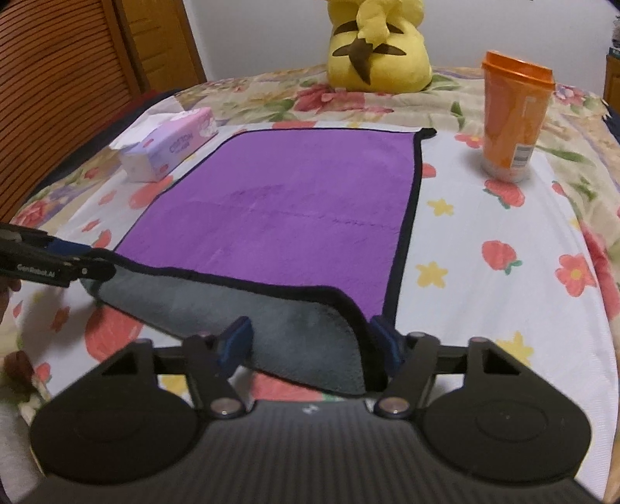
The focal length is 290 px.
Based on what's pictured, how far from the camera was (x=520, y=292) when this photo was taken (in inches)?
6.52

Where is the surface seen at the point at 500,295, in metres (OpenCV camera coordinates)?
(0.131, 0.028, 0.168)

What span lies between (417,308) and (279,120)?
46.3cm

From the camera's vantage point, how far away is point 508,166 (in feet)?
0.790

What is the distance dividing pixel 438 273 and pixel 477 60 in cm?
154.5

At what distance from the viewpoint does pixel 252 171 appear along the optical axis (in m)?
0.324

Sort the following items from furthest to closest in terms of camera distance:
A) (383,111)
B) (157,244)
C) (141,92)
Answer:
(141,92) → (383,111) → (157,244)

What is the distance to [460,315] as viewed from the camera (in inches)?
6.52

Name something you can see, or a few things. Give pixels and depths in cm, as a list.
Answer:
- orange lidded cup (511, 120): 20.5 cm

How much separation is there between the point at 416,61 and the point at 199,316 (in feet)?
2.028

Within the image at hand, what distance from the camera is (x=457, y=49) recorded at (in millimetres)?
1053

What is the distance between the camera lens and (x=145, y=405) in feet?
0.163

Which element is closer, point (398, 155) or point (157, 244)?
point (157, 244)

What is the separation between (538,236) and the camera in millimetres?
196

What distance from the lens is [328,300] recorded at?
0.152 m

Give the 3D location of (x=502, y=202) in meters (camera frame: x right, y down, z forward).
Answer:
(0.185, -0.051, 0.232)

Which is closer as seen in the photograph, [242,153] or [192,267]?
[192,267]

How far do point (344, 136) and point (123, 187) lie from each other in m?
0.361
